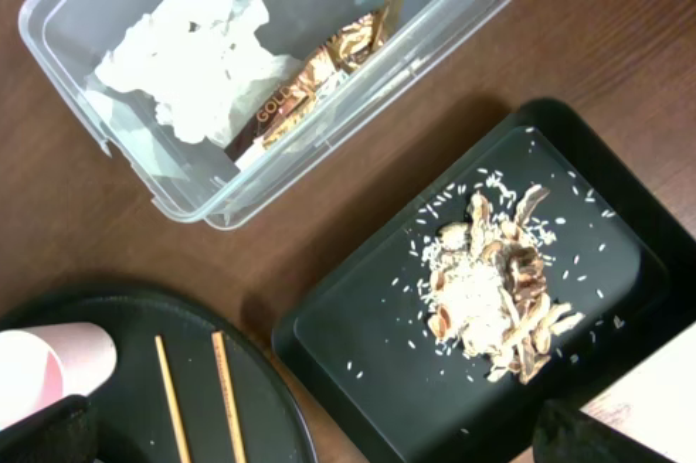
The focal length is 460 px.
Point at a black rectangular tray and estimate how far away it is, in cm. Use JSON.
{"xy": [437, 424], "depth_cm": 36.9}
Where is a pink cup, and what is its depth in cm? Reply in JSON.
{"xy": [43, 363], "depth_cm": 34.7}
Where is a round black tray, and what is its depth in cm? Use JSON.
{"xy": [141, 312], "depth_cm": 39.9}
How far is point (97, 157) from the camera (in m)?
0.41
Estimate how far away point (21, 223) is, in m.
0.42
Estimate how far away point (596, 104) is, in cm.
34.4
